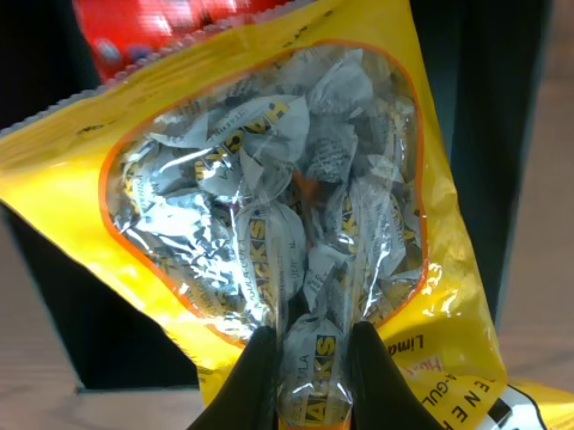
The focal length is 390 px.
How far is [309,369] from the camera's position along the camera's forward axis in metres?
0.09

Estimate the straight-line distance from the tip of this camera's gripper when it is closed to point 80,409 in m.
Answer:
0.32

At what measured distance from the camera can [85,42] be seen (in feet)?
0.64

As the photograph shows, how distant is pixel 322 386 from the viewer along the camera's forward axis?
0.274 feet

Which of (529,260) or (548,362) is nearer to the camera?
(529,260)

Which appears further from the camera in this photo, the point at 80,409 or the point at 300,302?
the point at 80,409

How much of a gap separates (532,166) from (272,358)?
0.654 ft

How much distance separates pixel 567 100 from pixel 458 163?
0.204 feet

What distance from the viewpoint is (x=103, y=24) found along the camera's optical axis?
0.596 feet

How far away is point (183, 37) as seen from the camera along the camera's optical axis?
7.11 inches

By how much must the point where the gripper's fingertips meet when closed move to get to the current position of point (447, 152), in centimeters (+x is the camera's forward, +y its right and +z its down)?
(11.2, 8.3, -6.9)

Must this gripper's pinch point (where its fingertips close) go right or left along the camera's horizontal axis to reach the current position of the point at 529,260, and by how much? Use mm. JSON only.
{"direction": "right", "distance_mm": 146}

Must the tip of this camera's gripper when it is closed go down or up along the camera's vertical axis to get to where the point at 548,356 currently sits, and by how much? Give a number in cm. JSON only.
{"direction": "down", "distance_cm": 6.6}

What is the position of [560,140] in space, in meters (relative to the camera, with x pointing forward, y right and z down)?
(0.199, 0.147, -0.040)

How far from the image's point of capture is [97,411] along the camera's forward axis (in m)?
0.33

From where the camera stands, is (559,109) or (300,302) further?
(559,109)

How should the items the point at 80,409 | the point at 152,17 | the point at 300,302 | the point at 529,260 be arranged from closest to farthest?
the point at 300,302, the point at 152,17, the point at 529,260, the point at 80,409

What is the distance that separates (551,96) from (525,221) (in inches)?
2.85

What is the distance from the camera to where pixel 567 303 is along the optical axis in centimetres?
24.4

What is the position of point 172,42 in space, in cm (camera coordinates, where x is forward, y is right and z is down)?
(18.2, -5.3, -8.0)

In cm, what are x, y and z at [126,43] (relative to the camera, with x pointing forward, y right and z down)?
(18.4, -7.5, -8.0)

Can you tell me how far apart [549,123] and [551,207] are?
5.0 cm

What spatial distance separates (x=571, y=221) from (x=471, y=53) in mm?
119

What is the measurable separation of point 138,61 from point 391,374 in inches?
7.05

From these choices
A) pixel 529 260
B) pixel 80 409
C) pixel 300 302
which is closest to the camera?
pixel 300 302

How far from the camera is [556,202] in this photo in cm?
21.5

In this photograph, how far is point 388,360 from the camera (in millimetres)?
73
